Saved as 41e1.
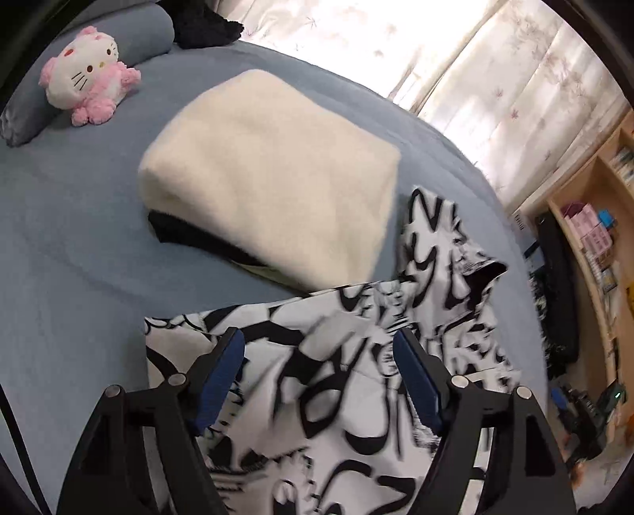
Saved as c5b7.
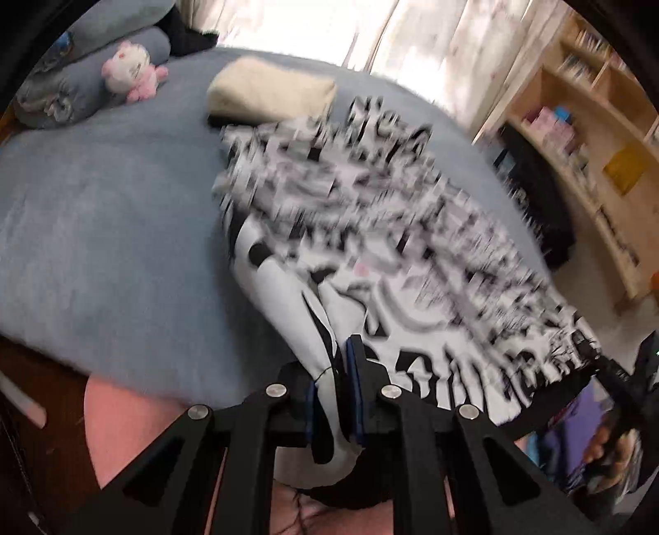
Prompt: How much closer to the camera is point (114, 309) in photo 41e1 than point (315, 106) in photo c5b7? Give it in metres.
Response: 0.264 m.

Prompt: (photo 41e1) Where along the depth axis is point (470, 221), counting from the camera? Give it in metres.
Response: ~0.559 m.

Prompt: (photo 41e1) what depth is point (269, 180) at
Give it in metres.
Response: ~0.212 m.

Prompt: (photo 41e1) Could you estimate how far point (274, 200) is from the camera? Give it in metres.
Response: ~0.210 m.

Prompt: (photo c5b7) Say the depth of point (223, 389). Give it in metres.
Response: ~0.215 m.

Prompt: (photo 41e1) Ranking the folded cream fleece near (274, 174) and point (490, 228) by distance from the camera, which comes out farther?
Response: Point (490, 228).

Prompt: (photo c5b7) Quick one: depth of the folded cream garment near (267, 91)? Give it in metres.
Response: ~0.405 m.

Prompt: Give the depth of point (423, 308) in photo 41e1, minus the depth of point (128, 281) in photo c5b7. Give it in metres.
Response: 0.075 m.

